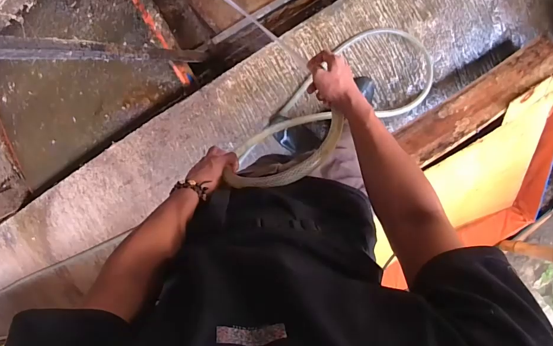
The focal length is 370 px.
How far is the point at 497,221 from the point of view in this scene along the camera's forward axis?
5.956 feet

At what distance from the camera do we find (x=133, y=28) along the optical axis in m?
1.42

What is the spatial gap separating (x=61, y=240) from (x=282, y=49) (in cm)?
143.9

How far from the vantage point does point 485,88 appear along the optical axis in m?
1.04

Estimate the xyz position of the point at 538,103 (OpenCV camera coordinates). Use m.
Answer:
(0.919, -0.180, 1.010)

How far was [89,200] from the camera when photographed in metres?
1.53

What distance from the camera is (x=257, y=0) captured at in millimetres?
1583

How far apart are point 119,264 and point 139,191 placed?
1191 millimetres

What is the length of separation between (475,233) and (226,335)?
78.80 inches

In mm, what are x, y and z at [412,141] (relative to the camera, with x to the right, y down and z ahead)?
(421, -83, 1071)

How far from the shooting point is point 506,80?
100.3 cm

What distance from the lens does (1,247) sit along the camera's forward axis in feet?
5.55

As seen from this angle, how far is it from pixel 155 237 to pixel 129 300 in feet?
0.42

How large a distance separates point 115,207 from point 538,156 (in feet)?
6.28

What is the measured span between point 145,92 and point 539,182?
191.6 centimetres

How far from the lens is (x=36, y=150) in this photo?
5.479 ft

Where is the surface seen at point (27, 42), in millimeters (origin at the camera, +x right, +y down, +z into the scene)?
(-443, -215, 508)

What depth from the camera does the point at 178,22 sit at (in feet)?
5.43
